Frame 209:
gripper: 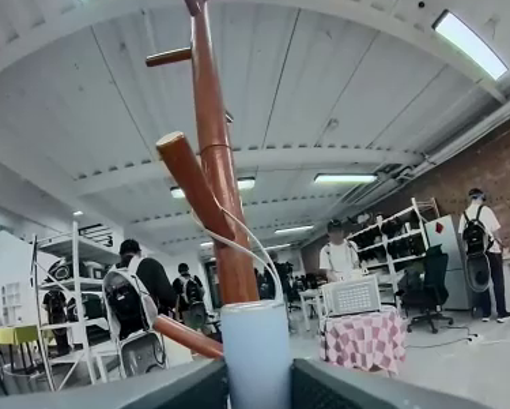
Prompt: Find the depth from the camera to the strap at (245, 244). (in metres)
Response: Approx. 0.18 m.

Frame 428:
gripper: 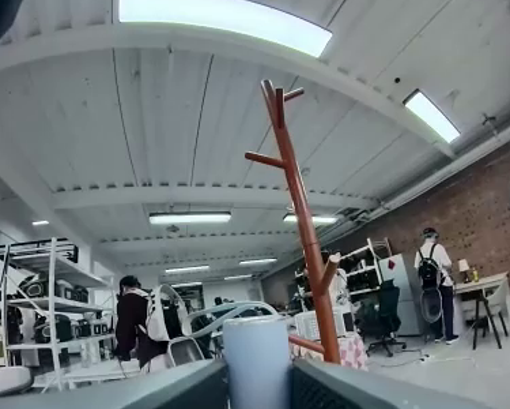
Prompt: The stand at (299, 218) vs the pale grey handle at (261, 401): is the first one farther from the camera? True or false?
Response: True.

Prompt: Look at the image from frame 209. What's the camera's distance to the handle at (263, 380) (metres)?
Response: Approx. 0.08 m.

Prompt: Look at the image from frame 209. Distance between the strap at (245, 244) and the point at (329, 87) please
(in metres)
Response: Approx. 2.54 m.

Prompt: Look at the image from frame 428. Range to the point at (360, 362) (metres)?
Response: Approx. 1.24 m.

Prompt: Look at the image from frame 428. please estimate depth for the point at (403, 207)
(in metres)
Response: Approx. 3.84 m.

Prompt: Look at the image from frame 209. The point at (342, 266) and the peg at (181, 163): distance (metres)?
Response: Approx. 2.59 m.

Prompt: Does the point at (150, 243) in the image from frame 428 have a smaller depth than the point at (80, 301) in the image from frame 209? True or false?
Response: False.

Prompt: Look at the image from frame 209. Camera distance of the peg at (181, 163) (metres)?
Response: Approx. 0.12 m.

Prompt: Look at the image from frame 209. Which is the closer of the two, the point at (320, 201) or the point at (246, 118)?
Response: The point at (246, 118).

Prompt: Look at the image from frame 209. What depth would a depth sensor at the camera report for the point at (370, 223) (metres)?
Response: Approx. 4.59 m.

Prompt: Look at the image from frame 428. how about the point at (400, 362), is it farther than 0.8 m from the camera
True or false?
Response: True.

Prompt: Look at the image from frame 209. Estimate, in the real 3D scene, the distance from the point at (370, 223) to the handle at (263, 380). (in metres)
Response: Approx. 5.31 m.

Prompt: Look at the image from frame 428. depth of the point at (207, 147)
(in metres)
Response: Approx. 2.44 m.

